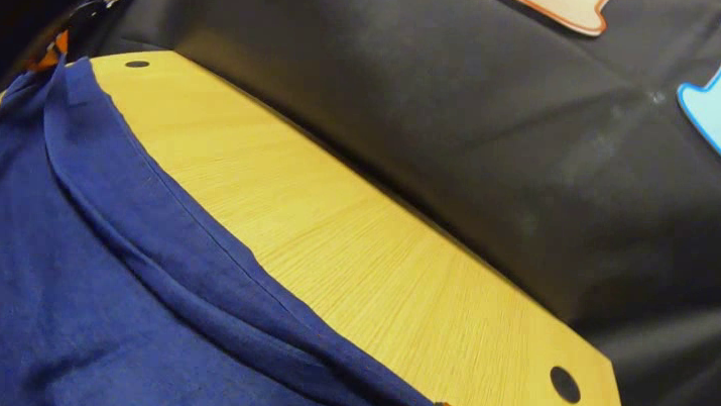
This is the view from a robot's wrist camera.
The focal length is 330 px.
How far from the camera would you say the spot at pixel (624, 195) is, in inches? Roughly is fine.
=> ~12 inches
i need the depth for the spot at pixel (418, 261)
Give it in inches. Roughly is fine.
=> ~13 inches
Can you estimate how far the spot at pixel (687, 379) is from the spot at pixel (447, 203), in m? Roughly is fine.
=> ~0.65 metres
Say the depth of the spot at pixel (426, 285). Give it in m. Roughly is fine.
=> ~0.30 metres
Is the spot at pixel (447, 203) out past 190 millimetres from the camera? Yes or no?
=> Yes
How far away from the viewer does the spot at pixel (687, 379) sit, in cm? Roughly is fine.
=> ~29 centimetres
